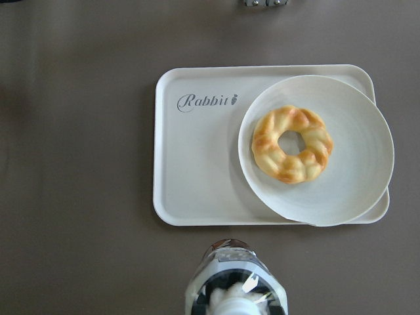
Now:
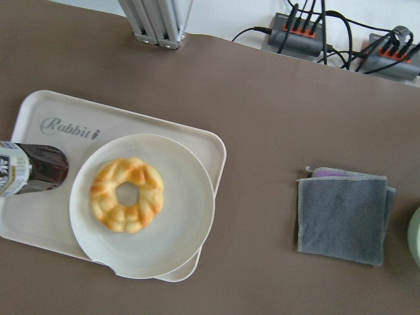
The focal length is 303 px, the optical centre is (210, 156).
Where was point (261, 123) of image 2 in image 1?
[390, 46]
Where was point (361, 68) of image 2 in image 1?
out of view
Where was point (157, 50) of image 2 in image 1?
[268, 9]
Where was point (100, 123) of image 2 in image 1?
[235, 88]
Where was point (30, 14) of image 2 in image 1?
[136, 10]
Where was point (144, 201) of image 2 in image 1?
[316, 141]
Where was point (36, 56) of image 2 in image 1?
[153, 44]
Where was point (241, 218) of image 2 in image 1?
[409, 139]
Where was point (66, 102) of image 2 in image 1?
[196, 76]
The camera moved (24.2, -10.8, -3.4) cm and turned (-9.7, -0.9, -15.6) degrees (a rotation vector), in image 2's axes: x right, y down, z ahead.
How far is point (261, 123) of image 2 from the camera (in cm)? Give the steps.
Match in image 1: (390, 46)
Lens distortion: small
With the camera's turn undone = (390, 46) rotated by (9.7, 0.9, 15.6) degrees = (441, 42)
Parallax in x = 441 - 261 = 180 px
Pixels from centre = 441 - 210 = 231 px
Depth = (focal length * move right - pixels from centre * move ahead) / parallax = (303 * 24.2 - 231 * (-3.4)) / 180 = (7332.6 - (-785.4)) / 180 = 8118 / 180 = 45.1 cm
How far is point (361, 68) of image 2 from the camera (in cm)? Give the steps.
Match in image 1: out of view, so can't triangulate
Depth by eye ≈ 51.8 cm
